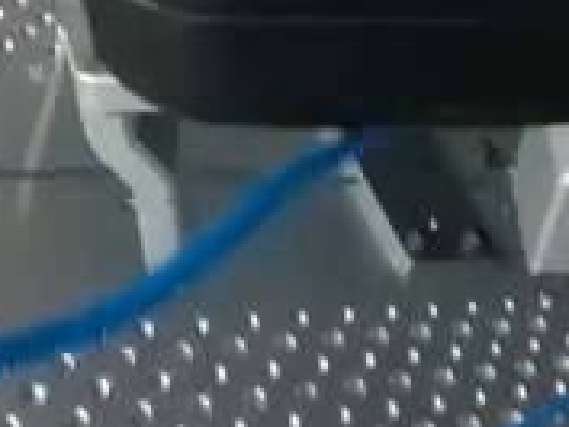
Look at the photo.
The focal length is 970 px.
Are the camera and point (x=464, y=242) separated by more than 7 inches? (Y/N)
Y
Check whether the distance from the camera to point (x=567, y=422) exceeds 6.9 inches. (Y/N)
Y
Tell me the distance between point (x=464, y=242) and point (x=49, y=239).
6.8 inches
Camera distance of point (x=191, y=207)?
14.5 inches
